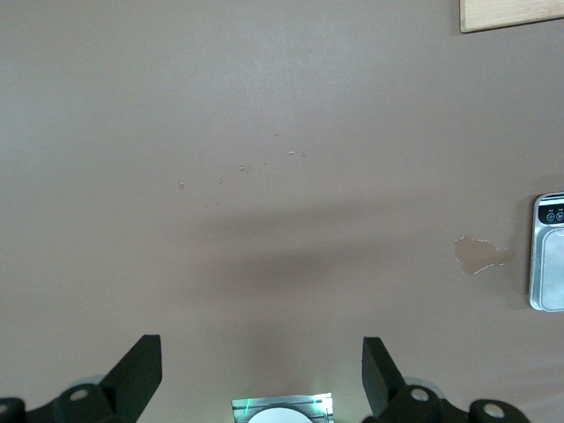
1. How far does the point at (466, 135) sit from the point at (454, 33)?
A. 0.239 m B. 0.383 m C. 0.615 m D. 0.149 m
D
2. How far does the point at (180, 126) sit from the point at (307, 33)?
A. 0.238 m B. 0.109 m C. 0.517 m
A
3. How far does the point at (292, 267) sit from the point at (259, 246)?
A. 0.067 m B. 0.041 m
A
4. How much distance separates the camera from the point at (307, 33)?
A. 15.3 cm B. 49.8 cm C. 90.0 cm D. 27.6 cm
B
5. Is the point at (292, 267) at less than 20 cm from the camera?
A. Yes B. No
B
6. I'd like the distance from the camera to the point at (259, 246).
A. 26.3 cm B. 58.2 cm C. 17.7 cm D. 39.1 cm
B
